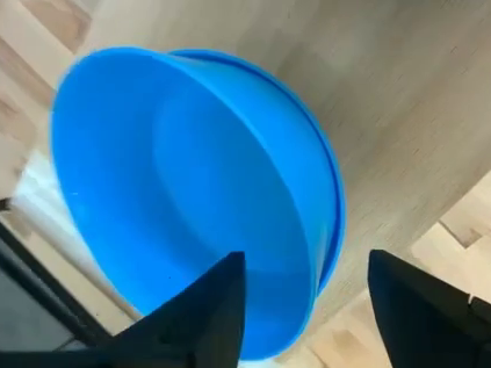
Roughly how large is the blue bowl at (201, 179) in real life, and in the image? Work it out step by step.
Actual size ≈ 12.1 cm
Edge pixels: (52, 123), (338, 253)
Size in pixels = √((338 − 52)² + (253 − 123)²) = 314 px
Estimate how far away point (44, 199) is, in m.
0.23
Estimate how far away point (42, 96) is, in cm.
39.4
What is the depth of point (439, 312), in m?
0.07
